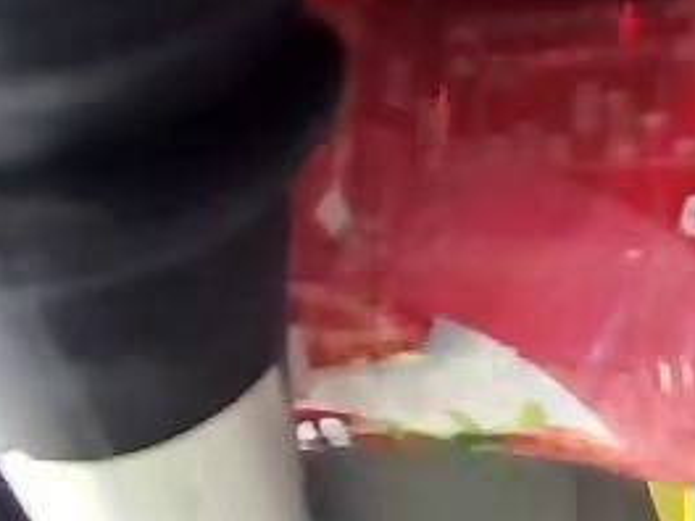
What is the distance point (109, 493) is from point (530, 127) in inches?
2.12

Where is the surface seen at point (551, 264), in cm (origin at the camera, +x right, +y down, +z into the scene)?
(2.1, 0.0, 8.1)

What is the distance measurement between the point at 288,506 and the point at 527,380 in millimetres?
28

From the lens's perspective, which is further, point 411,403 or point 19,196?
point 411,403

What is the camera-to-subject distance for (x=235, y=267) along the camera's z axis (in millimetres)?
65

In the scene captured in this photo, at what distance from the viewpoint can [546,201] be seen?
0.264 ft

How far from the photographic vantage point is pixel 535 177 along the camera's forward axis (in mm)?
80

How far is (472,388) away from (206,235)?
0.037 meters

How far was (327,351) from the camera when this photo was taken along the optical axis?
3.43 inches

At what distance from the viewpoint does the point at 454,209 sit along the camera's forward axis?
0.082 metres

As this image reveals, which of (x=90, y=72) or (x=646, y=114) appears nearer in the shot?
(x=90, y=72)

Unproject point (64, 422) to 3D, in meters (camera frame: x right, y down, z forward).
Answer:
(-0.024, 0.014, 0.068)

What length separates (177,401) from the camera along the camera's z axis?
6.9cm

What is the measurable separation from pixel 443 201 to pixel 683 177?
0.023 metres

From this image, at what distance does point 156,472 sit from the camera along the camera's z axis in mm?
72

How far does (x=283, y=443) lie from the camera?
3.11 inches

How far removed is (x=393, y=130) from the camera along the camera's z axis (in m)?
0.082

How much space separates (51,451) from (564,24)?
2.53 inches

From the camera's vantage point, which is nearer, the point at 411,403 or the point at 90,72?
the point at 90,72

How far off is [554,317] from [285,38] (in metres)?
0.040

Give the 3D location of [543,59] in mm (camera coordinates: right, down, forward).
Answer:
(20, -21, 81)
